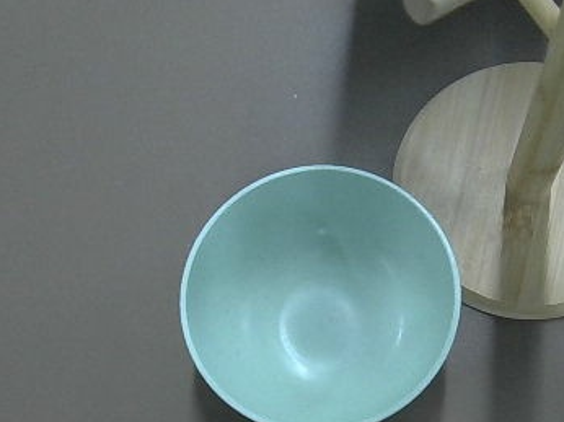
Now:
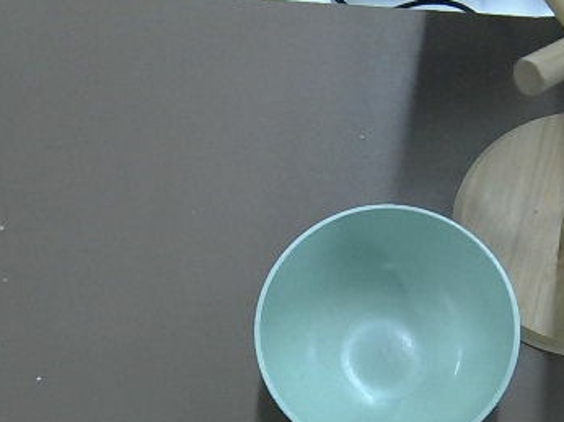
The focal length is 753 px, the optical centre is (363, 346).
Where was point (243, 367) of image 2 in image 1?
[179, 345]
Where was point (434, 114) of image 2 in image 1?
[371, 70]
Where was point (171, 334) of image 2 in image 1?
[100, 313]
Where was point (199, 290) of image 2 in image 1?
[128, 265]
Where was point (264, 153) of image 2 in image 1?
[193, 117]
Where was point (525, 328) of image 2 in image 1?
[470, 291]
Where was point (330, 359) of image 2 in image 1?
[266, 332]
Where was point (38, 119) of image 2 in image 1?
out of view
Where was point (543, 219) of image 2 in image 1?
[487, 176]
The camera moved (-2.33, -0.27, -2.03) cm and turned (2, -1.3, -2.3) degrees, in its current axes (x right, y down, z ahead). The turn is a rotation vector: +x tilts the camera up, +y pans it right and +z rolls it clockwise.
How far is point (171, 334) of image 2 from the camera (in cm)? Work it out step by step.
In image 1: (100, 313)
Lens distortion: small
Without the rotation = (100, 313) rotated by (-2, 1.3, 2.3) degrees = (120, 329)
Disparity in x = 120 - 171 = -51 px
Pixels from centre = 120 - 363 = -243 px
Depth = (focal length * move right - pixels from centre * move ahead) / disparity = (753 * (-2.33) - (-243) * (-2.03)) / (-51) = (-1754.49 - 493.29) / (-51) = -2247.78 / (-51) = 44.1 cm
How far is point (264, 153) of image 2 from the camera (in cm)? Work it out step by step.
In image 1: (193, 117)
Lens distortion: small
Without the rotation = (193, 117) rotated by (-2, 1.3, 2.3) degrees = (221, 140)
Disparity in x = 221 - 264 = -43 px
Pixels from centre = 221 - 363 = -142 px
Depth = (focal length * move right - pixels from centre * move ahead) / disparity = (753 * (-2.33) - (-142) * (-2.03)) / (-43) = (-1754.49 - 288.26) / (-43) = -2042.75 / (-43) = 47.5 cm
